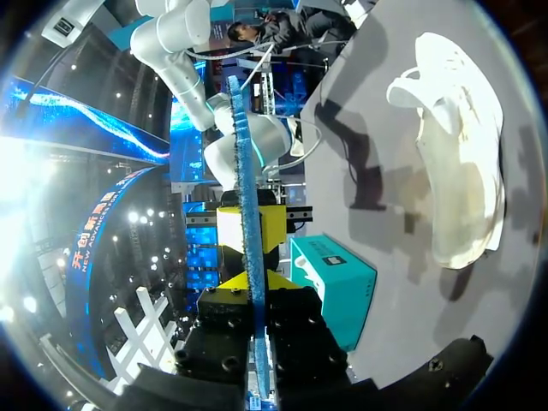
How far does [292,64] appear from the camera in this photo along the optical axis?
6.932 ft

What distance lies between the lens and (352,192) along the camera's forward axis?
474mm

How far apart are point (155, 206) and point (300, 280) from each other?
19.082 feet

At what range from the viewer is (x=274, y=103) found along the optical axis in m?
2.359

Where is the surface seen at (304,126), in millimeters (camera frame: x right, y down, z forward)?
(187, -412, 874)

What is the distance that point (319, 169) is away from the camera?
0.721m

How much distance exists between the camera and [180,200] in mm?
6109

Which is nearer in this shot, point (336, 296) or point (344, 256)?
point (336, 296)

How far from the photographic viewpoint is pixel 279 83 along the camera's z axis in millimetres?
2296

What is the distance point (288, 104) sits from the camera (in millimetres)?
2361

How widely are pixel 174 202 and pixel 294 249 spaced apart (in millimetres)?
6413

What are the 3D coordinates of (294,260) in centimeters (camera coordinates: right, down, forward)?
(10.2, 22.3, 69.9)

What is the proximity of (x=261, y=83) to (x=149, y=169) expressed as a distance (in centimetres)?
410.7

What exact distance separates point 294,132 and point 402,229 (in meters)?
1.670

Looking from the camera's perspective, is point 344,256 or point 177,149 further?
point 177,149

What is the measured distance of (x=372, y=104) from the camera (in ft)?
1.049

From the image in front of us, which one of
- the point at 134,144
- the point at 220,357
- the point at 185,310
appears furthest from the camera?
the point at 185,310

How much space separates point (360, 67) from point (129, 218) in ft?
18.548

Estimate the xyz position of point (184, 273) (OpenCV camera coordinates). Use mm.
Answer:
(-3330, 2717, 6277)

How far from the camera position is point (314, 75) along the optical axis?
223.8 centimetres

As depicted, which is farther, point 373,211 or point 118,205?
point 118,205

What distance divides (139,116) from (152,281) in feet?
16.962

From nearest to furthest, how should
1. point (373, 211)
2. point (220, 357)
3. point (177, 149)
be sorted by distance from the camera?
point (220, 357), point (373, 211), point (177, 149)
